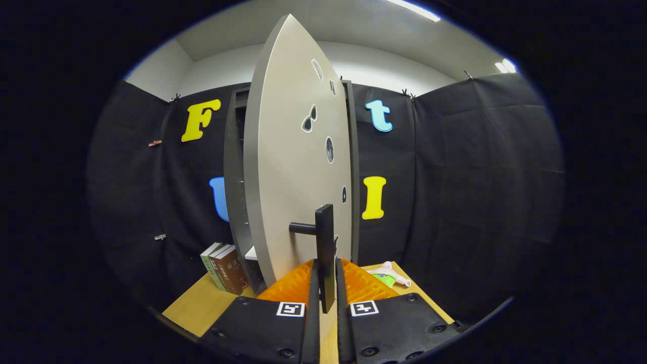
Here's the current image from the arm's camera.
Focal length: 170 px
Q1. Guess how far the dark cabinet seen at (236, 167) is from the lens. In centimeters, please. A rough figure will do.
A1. 46cm

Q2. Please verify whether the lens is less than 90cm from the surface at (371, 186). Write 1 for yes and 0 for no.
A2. 0

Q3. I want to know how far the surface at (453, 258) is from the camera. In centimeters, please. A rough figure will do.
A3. 77cm

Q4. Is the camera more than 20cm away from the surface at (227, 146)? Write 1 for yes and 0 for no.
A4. 1

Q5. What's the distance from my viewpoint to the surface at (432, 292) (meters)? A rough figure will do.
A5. 0.86m

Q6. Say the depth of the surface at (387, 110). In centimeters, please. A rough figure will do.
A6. 107cm

